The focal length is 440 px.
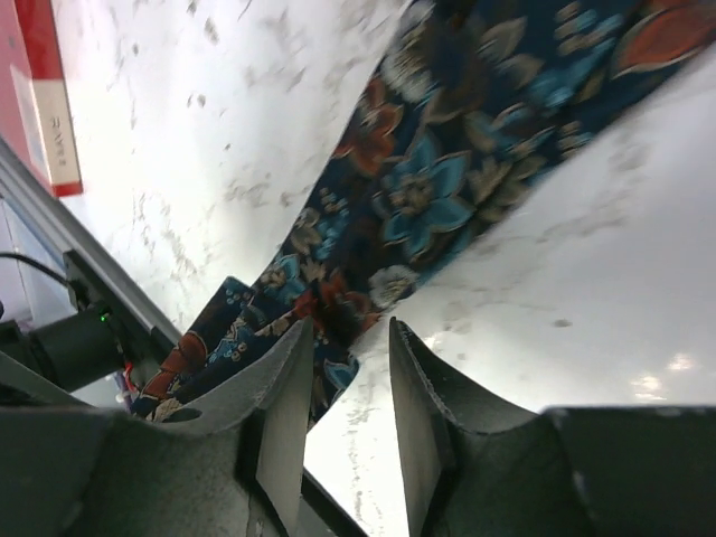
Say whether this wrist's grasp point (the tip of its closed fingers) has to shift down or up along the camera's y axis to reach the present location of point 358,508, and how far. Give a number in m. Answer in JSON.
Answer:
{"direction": "down", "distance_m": 0.118}

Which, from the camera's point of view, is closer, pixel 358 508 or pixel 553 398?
pixel 553 398

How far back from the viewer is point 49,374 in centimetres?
34.7

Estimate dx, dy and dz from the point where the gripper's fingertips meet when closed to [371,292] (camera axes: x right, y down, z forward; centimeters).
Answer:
(0.8, -1.2, 1.8)

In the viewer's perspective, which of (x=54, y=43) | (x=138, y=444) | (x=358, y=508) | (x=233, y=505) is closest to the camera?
(x=138, y=444)

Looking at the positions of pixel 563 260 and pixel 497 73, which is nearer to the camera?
pixel 497 73

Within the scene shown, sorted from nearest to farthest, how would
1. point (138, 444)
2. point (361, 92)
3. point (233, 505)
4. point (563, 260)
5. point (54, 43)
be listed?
1. point (138, 444)
2. point (233, 505)
3. point (563, 260)
4. point (361, 92)
5. point (54, 43)

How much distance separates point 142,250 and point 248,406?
28.8 cm

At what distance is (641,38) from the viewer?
93 mm

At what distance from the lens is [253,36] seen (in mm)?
180

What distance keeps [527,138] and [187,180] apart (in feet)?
0.658

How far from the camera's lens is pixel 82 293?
0.416m

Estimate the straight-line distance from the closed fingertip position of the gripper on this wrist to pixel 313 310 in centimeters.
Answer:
4.2

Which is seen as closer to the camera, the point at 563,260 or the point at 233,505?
the point at 233,505

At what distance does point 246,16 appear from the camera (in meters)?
0.179

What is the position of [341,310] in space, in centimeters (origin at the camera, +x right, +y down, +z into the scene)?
(-0.6, 1.7, 18.1)

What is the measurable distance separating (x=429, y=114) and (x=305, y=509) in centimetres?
26.9

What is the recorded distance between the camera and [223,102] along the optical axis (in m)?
0.207

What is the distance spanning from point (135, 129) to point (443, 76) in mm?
224

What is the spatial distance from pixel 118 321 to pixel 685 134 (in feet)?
1.332

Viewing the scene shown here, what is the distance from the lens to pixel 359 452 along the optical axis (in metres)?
0.232

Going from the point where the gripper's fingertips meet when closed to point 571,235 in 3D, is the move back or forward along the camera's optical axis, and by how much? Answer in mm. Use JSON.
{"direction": "back", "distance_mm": 23}

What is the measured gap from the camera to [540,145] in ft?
0.366

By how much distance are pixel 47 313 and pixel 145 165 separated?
45.0 centimetres

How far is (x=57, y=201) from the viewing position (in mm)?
429

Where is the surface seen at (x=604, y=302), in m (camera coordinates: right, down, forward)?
(0.072, 0.010, 0.126)

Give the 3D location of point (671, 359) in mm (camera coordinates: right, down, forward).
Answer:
(87, 25, 120)
